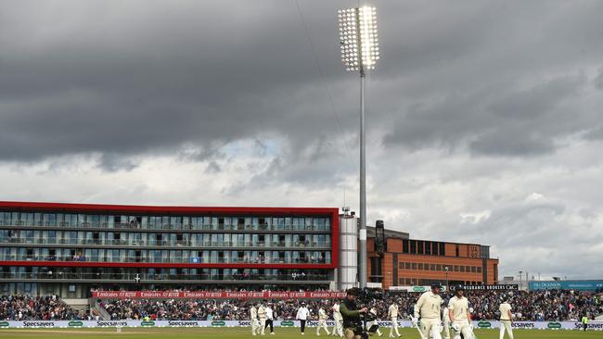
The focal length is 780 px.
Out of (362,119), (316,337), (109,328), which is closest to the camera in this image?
(316,337)

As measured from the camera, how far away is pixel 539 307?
7906 cm

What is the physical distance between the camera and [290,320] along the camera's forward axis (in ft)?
253

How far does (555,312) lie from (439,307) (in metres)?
55.5

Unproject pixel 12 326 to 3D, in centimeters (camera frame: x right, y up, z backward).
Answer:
(-2715, -1477, -7344)

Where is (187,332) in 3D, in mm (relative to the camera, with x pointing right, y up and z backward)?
(-7674, -11057, -52781)

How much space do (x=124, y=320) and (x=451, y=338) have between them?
4574 cm

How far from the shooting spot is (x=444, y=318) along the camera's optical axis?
107 ft

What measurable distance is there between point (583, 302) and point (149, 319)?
43.6 m

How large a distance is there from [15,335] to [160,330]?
1603 centimetres

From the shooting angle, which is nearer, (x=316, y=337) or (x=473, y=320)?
(x=316, y=337)

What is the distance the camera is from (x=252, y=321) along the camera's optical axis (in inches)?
1809

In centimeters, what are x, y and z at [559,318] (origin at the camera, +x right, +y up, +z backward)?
(2461, -1418, -7444)

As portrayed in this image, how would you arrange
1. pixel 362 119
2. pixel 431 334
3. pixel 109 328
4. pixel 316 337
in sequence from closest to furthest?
1. pixel 431 334
2. pixel 316 337
3. pixel 362 119
4. pixel 109 328

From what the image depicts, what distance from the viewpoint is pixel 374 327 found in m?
19.9

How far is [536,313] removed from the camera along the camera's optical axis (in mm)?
76500

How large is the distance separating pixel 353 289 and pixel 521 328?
51115 mm

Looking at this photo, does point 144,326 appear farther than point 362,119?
Yes

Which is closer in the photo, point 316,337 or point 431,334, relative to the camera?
point 431,334

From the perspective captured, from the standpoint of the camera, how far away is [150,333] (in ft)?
162

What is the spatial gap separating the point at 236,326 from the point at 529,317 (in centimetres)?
2926

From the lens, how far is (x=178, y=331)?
58.3 metres

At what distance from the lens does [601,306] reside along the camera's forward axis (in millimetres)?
75938
